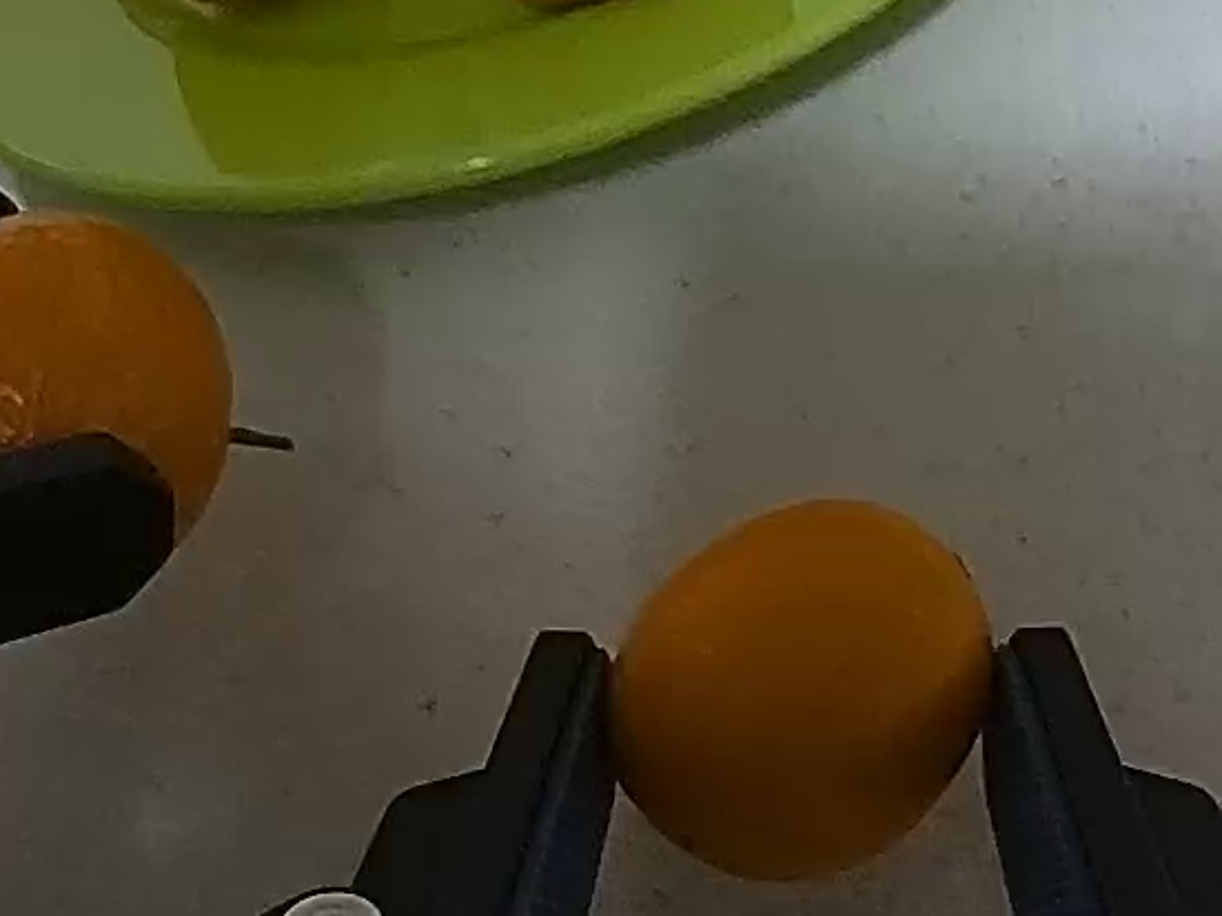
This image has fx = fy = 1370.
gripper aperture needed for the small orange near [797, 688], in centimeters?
approx. 3.6 cm
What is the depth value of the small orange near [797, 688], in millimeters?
approx. 109 mm
